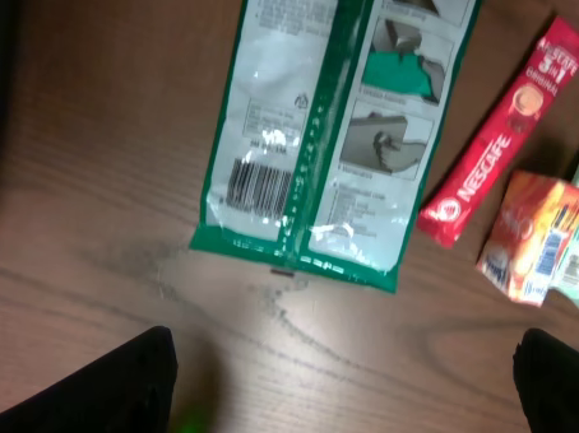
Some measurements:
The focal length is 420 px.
* **alignment offset from the gripper axis to the green packet at (352,40):** right: 0.6 centimeters, then up: 5.2 centimeters
* **the small orange packet at (545,205) left or right of hand:** right
* **camera range to the small orange packet at (545,205):** 23.2 centimeters
